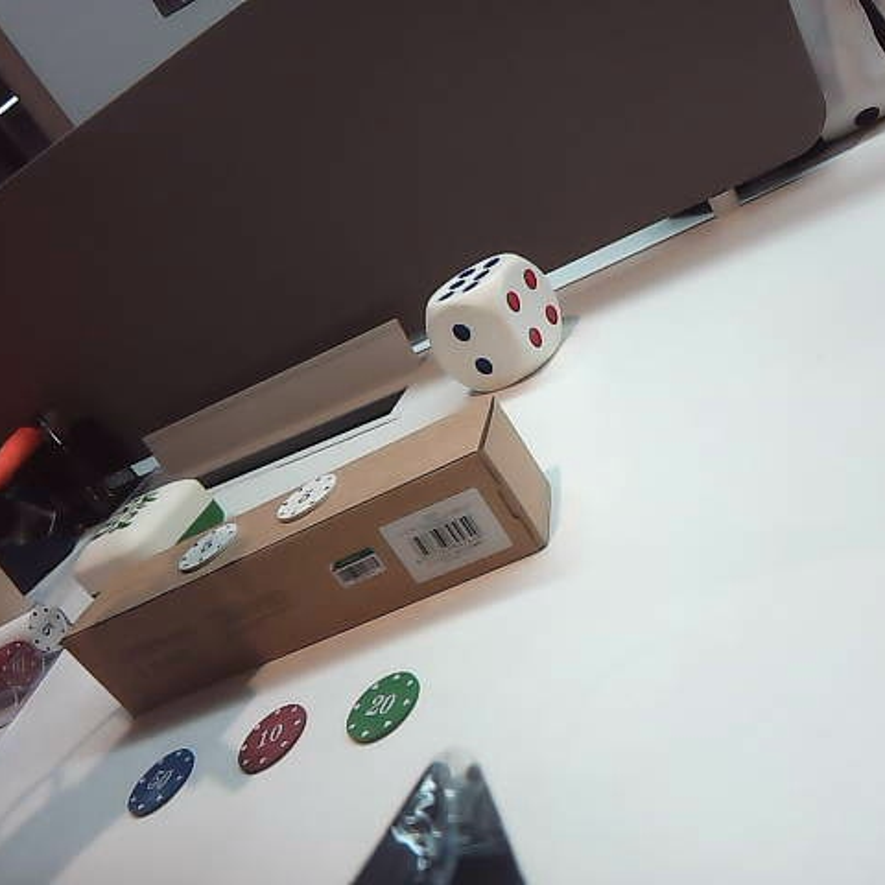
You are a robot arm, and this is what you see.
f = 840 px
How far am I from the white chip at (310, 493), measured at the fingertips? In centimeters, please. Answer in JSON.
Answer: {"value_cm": 40}
